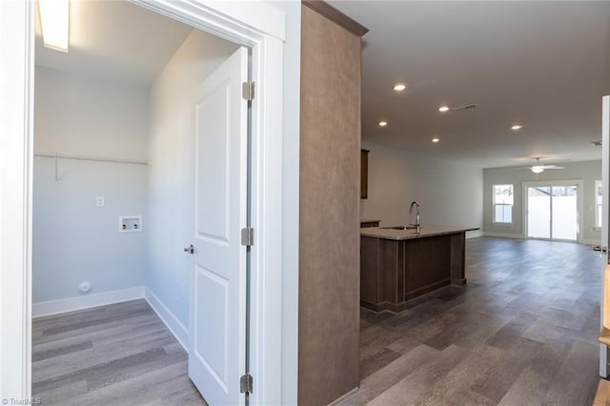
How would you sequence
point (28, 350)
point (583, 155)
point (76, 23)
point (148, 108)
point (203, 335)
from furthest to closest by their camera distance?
1. point (583, 155)
2. point (148, 108)
3. point (76, 23)
4. point (203, 335)
5. point (28, 350)

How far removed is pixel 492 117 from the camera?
15.2 feet

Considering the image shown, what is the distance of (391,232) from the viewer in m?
4.04

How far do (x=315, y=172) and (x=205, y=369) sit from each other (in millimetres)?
1471

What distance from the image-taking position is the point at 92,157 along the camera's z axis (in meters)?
3.53

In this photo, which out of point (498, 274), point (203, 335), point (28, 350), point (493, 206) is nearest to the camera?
point (28, 350)

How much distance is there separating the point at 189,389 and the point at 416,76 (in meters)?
3.44

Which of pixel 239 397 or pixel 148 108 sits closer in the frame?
pixel 239 397

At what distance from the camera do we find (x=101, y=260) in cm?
364

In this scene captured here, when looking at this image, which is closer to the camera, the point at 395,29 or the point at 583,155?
the point at 395,29

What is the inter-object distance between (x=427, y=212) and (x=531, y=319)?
582cm

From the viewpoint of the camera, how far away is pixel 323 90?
183 cm

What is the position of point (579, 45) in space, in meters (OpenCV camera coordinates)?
(2.23, -1.28, 2.44)

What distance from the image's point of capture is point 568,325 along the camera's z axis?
315cm

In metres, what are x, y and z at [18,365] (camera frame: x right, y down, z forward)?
(-0.92, 0.52, 0.97)

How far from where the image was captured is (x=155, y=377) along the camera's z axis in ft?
7.22

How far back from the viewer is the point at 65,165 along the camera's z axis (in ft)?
11.2

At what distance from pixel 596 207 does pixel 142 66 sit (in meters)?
12.1

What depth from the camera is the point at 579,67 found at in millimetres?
2846

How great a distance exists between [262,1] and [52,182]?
3254 millimetres

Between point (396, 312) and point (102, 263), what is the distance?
11.7ft

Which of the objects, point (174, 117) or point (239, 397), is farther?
point (174, 117)

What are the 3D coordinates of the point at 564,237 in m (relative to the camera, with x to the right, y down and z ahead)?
(8.41, 1.13, 9.76)
